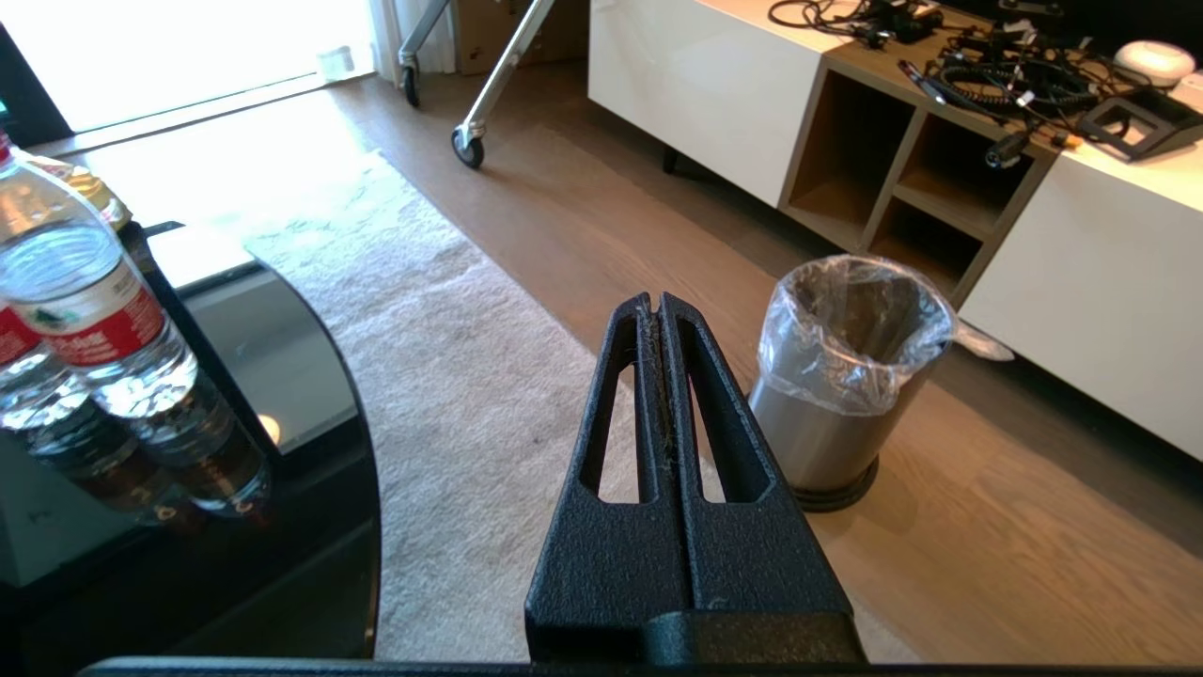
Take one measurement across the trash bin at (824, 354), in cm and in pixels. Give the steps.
Actual size ≈ 22.5 cm
Opposite edges: (769, 302), (897, 423)
Size in the image = √((897 − 769)² + (423 − 302)²) = 176 px
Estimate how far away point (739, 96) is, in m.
1.16
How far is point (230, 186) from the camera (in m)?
1.39
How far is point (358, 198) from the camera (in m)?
1.37
